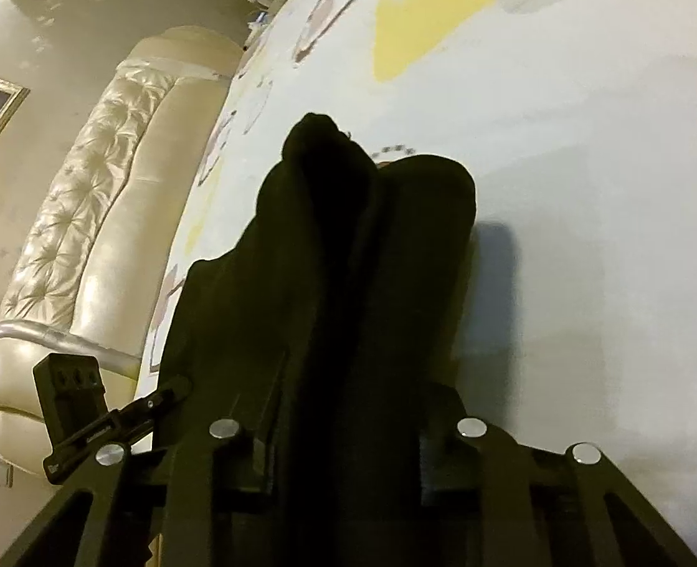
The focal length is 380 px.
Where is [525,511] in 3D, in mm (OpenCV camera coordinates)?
(30, 40, 53)

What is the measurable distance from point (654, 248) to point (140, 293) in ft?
4.142

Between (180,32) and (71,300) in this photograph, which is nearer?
(71,300)

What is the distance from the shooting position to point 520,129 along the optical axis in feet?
0.421

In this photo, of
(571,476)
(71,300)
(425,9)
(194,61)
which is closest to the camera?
(571,476)

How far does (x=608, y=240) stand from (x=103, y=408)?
410 millimetres

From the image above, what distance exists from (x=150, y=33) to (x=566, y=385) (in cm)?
254.1

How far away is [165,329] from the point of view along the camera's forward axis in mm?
806

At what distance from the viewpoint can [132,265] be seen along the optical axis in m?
1.106

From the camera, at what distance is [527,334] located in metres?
0.107

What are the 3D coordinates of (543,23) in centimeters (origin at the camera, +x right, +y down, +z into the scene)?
(8.7, -11.4, 12.5)

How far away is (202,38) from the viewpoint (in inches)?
60.85

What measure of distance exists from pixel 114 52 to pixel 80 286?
57.99 inches

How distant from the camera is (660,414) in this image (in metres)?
0.065

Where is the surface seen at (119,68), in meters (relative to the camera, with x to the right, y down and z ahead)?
(-1.115, -1.019, 1.393)

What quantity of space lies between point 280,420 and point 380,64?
26.5 centimetres

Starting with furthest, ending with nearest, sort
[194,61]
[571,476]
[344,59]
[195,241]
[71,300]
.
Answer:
[194,61] → [71,300] → [195,241] → [344,59] → [571,476]

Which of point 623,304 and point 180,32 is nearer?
point 623,304

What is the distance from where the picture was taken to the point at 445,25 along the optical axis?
0.634ft

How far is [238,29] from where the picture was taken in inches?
80.88

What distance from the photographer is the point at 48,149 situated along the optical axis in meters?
1.279

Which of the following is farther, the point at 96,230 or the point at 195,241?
the point at 96,230

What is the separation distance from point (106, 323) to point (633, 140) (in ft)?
4.123
